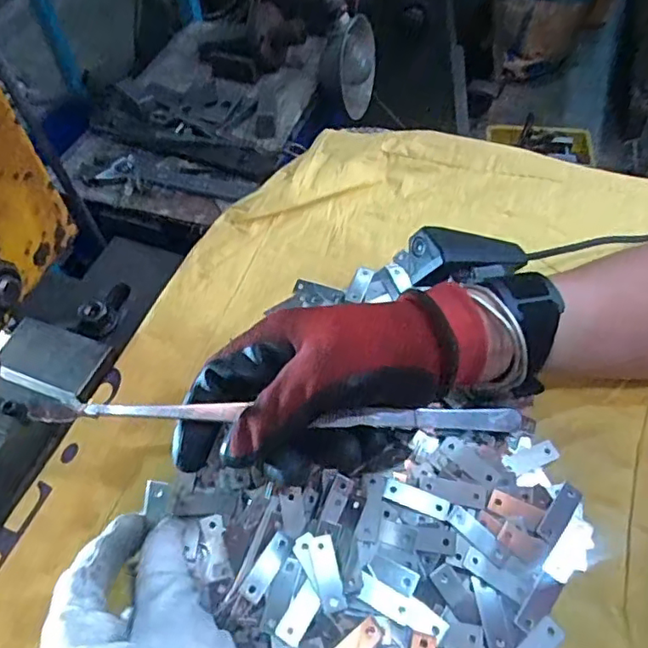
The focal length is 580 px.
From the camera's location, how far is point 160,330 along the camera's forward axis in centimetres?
39.2

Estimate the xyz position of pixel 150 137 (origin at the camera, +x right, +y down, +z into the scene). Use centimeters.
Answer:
(-25.8, -27.7, 85.7)

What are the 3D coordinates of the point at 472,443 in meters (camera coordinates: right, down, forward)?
(0.084, 0.068, 0.328)

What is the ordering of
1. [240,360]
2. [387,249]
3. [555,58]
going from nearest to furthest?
1. [240,360]
2. [387,249]
3. [555,58]

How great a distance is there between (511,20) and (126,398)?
1.501 metres

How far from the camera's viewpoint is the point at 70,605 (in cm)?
22.3

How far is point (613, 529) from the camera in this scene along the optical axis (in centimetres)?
30.6

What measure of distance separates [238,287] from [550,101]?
56.07 inches

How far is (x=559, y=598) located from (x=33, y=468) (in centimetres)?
29.4

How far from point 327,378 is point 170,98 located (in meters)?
0.816

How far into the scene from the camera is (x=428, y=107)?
1390 millimetres

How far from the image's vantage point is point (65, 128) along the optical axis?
1147 millimetres

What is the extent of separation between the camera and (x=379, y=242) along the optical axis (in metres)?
0.433

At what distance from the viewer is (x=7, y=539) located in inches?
12.40

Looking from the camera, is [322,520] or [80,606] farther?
[322,520]

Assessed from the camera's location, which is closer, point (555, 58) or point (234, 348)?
point (234, 348)

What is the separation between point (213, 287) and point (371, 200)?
5.56 inches

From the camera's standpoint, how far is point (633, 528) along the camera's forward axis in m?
0.305

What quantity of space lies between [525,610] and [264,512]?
0.140 m

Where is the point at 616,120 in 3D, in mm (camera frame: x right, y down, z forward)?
(673, -468, 1328)

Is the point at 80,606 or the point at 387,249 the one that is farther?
the point at 387,249

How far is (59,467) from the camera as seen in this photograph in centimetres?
33.9

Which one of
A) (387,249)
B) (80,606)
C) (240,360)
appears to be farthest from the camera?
(387,249)
